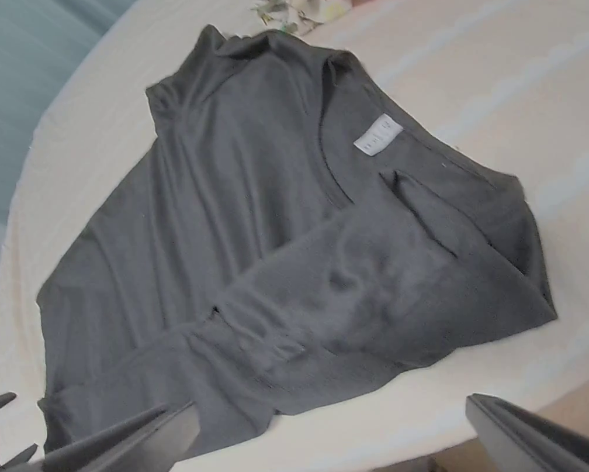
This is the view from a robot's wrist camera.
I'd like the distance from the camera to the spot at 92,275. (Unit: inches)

roughly 14.1 inches

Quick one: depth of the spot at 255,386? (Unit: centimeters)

roughly 18.2 centimeters

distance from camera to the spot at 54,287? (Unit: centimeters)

roughly 41.9 centimeters

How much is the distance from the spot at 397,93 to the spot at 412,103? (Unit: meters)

roughly 0.016 meters

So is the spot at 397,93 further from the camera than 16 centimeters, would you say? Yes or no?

yes

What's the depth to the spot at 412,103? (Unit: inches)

roughly 7.9 inches

